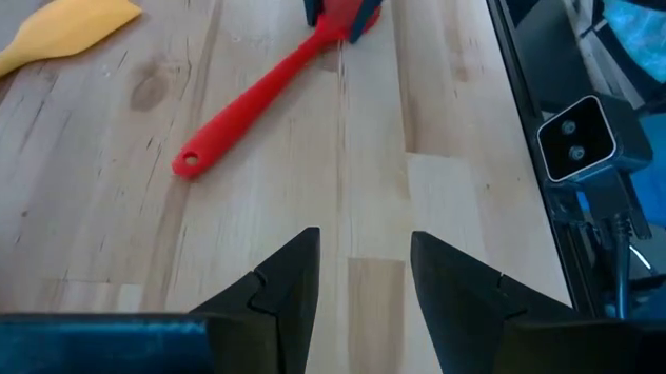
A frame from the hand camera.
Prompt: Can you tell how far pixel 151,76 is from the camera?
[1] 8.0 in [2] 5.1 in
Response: 1

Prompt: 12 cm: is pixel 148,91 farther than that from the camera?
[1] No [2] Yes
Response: 2

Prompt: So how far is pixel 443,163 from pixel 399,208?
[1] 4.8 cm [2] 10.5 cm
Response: 1

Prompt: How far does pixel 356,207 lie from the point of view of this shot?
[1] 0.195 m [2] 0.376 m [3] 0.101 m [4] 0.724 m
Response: 1

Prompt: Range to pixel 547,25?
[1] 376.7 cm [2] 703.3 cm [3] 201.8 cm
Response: 3

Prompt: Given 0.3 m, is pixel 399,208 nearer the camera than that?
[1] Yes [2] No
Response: 1

